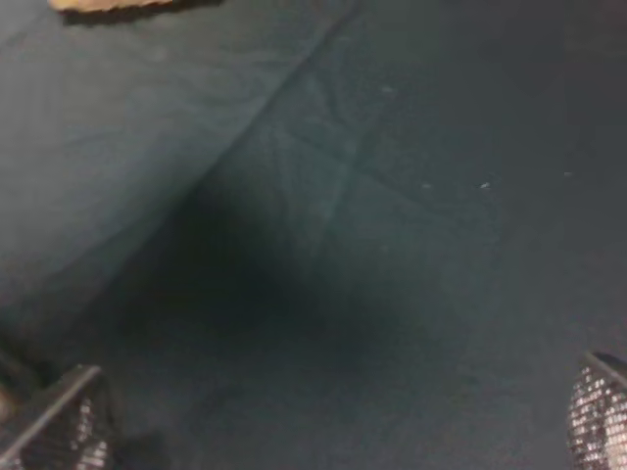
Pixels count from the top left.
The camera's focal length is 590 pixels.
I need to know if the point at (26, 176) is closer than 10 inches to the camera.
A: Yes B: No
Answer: B
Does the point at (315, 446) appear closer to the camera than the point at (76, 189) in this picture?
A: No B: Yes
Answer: B
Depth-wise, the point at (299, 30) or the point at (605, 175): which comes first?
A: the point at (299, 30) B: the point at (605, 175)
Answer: B
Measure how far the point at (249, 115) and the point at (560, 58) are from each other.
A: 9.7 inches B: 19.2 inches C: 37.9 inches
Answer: A
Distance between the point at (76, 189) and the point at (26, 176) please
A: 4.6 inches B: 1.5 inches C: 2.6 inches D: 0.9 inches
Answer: B
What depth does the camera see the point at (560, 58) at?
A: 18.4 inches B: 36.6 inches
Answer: A
